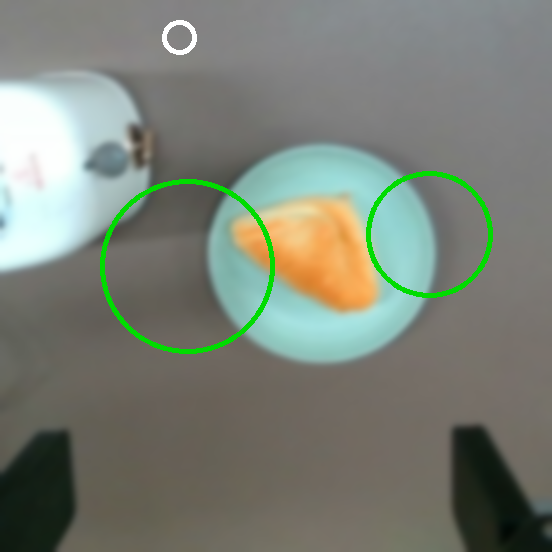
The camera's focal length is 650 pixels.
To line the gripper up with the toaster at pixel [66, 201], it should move 152 millimetres left and 19 millimetres up.
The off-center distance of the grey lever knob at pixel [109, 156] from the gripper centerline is 126 millimetres left.
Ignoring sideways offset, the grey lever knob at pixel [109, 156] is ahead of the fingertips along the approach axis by 287 millimetres.
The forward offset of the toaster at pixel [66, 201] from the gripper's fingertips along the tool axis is 274 millimetres.
